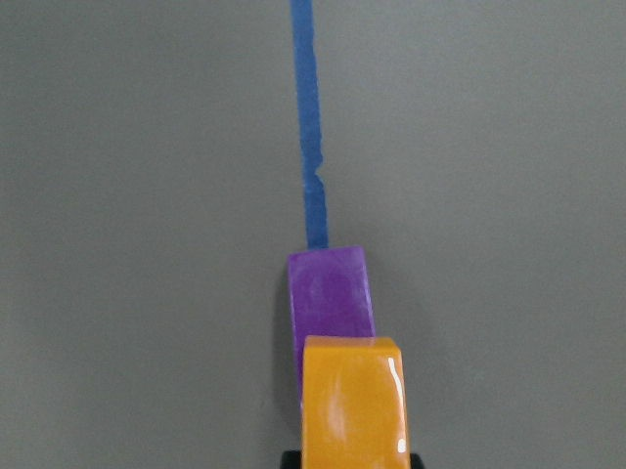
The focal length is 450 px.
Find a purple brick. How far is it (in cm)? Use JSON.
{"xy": [329, 287], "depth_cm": 18.1}
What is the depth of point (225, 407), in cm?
19.8
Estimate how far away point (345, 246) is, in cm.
18.3
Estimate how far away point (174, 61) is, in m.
0.20
